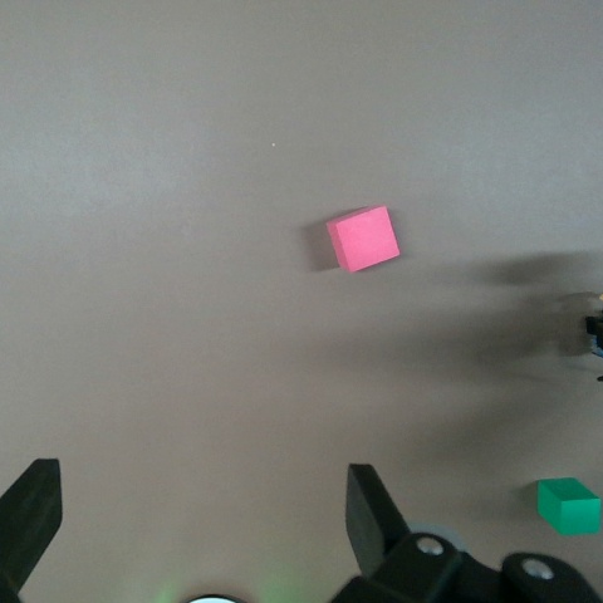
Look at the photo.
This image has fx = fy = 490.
How big is the gap between the gripper tips and the pink cube at pixel (363,238), in centimetres? Tell me briefly.
approx 44.2 cm
